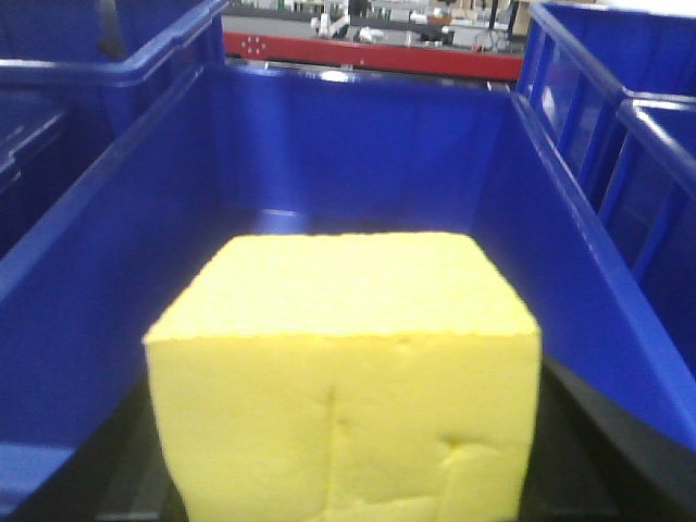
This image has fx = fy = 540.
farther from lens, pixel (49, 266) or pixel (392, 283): Pixel (49, 266).
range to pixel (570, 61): 758 millimeters.
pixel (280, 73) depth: 582 millimeters.
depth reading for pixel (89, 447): 80 millimeters.
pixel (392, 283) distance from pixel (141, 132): 396 millimeters.
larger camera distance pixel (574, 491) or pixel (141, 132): Pixel (141, 132).
